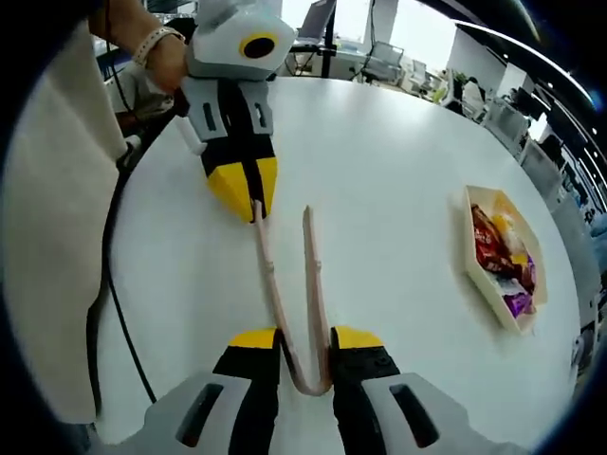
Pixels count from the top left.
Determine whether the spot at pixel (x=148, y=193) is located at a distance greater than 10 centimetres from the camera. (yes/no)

yes

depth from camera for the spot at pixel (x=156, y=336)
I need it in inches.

Maybe 4.4 inches.

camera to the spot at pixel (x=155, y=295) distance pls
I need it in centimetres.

I'd say 13.0 centimetres.

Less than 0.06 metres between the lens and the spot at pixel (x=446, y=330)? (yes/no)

no

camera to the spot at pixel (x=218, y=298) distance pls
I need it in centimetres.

Its depth is about 13.8 centimetres.

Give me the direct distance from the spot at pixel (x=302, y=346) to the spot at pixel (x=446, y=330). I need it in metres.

Around 0.126 metres, point to point.

